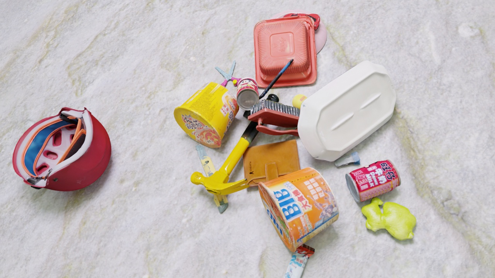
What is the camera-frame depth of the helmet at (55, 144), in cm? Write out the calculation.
Opposite edges: (13, 150), (111, 150)
Actual size parallel to the image plane ≈ 24.1 cm
Size in the image = 111 - 13 = 98 px
Focal length ≈ 350 px
Depth = focal length * actual size / size in the image = 350 * 24.1 / 98 = 86.1 cm
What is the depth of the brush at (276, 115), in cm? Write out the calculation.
Opposite edges: (247, 117), (297, 130)
Actual size parallel to the image plane ≈ 11.9 cm
Size in the image = sqrt((297 - 247)^2 + (130 - 117)^2) = 52 px
Depth = focal length * actual size / size in the image = 350 * 11.9 / 52 = 80.1 cm
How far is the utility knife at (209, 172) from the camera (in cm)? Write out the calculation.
Opposite edges: (198, 144), (225, 210)
Actual size parallel to the image plane ≈ 17.0 cm
Size in the image = sqrt((225 - 198)^2 + (210 - 144)^2) = 71 px
Depth = focal length * actual size / size in the image = 350 * 17.0 / 71 = 83.8 cm
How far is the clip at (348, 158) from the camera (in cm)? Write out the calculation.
Opposite edges: (334, 162), (360, 159)
Actual size parallel to the image plane ≈ 5.9 cm
Size in the image = sqrt((360 - 334)^2 + (162 - 159)^2) = 26 px
Depth = focal length * actual size / size in the image = 350 * 5.9 / 26 = 79.4 cm
